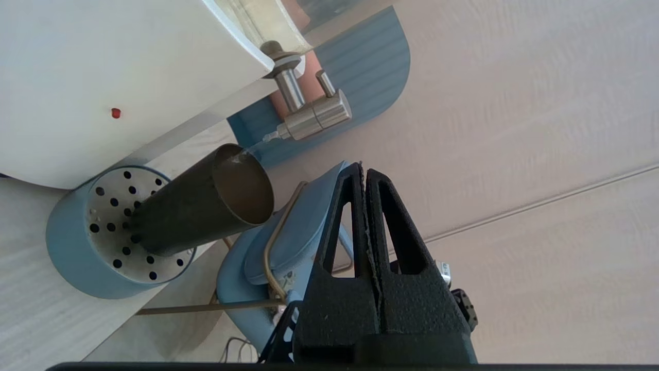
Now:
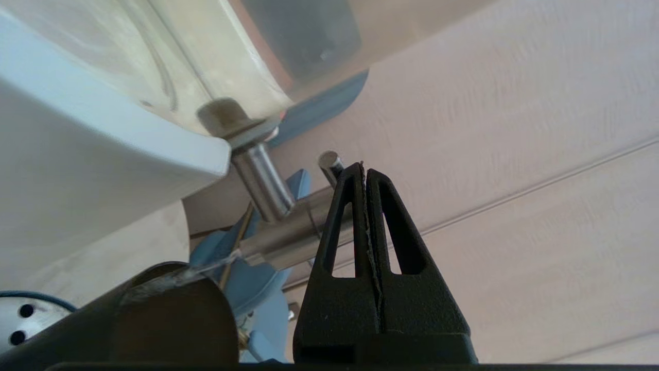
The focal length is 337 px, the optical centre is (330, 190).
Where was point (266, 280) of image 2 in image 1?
[304, 243]
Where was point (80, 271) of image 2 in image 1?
hidden
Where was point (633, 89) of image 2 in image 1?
out of view
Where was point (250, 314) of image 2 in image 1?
[289, 274]
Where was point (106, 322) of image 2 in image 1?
[209, 163]
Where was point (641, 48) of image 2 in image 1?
out of view
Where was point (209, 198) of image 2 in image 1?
hidden
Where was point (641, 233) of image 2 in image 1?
out of view
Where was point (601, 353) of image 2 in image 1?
out of view
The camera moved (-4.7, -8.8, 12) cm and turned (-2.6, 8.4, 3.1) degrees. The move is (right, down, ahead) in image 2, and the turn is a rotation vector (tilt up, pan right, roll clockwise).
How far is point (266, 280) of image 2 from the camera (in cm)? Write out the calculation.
Same point in image 1: (304, 243)
Lens distortion: small
With the camera's turn undone = (304, 243) rotated by (2.6, -8.4, -3.1) degrees = (256, 231)
Parallax in y = 231 - 280 = -49 px
Pixels from centre = 231 - 190 = 41 px
Depth = (focal length * move down - pixels from centre * move ahead) / parallax = (337 * (-8.8) - 41 * 12) / (-49) = (-2965.6 - 492) / (-49) = -3457.6 / (-49) = 70.6 cm
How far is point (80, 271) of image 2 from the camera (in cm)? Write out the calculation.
Same point in image 1: hidden, so can't triangulate
Estimated depth: about 31.1 cm
